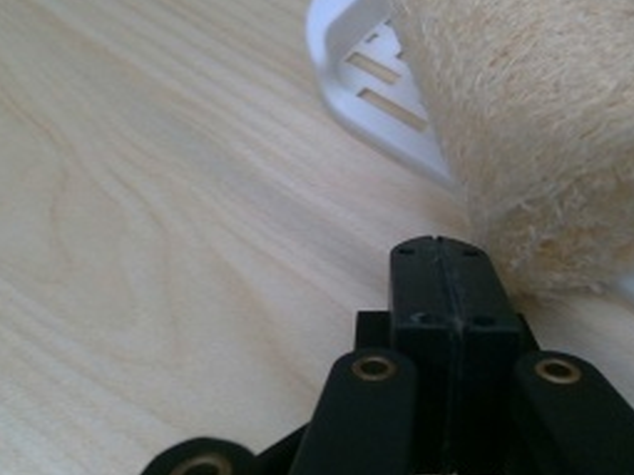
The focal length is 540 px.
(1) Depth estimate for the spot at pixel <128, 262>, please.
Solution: 0.139 meters
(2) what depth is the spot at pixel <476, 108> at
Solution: 0.099 meters
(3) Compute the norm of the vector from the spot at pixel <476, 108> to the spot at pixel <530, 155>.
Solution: 0.015 meters
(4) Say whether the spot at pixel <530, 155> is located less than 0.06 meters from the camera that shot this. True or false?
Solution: false
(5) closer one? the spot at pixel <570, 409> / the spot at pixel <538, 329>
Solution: the spot at pixel <570, 409>
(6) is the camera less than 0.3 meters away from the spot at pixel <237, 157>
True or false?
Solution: true
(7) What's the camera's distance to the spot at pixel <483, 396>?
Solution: 0.071 meters
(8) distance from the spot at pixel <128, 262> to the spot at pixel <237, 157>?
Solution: 0.038 meters
